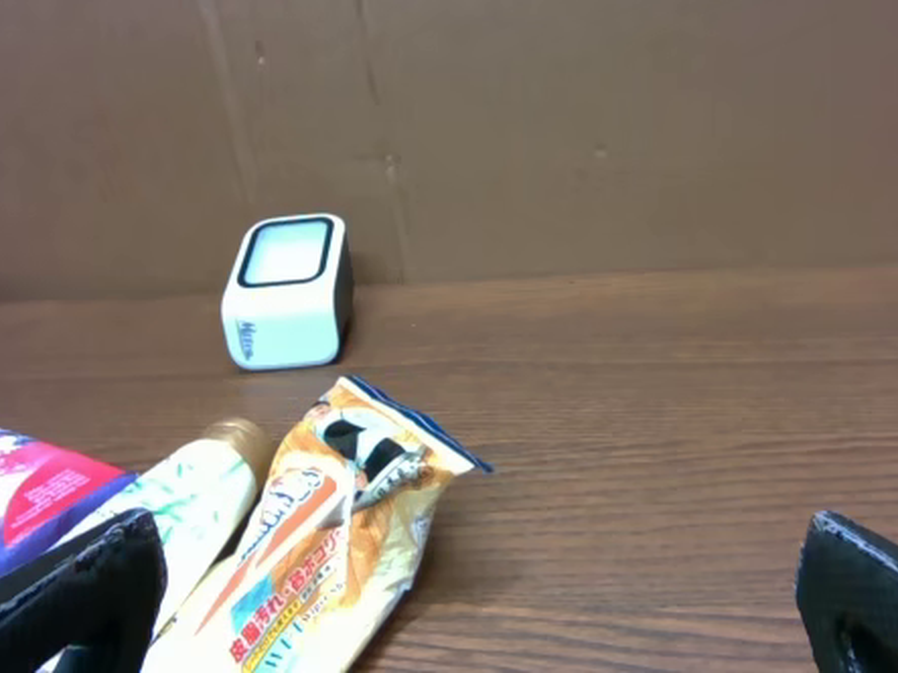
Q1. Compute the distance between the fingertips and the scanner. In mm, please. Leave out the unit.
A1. 447

